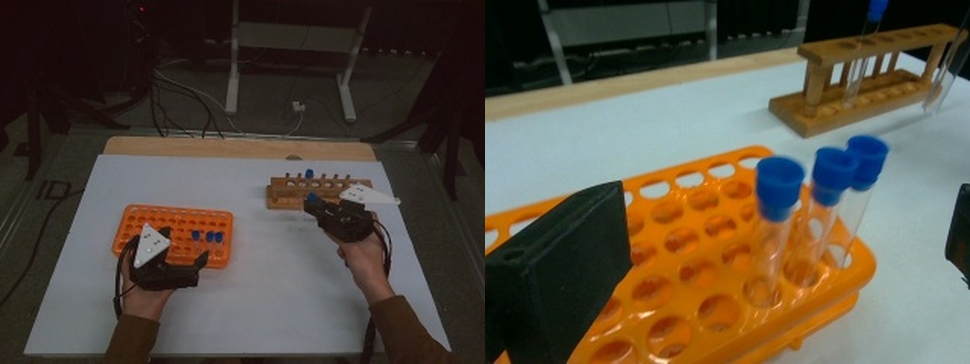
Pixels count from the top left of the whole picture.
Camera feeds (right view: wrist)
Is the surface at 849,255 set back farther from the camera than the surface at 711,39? no
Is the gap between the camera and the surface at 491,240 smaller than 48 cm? yes
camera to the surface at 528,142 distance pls 32.3 cm
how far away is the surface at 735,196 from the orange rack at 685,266 6.4 cm
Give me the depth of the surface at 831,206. 13.0 cm
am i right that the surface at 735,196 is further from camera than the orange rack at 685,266 yes
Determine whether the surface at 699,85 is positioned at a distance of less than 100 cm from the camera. yes
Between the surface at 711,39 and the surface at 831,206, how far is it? 185.3 cm
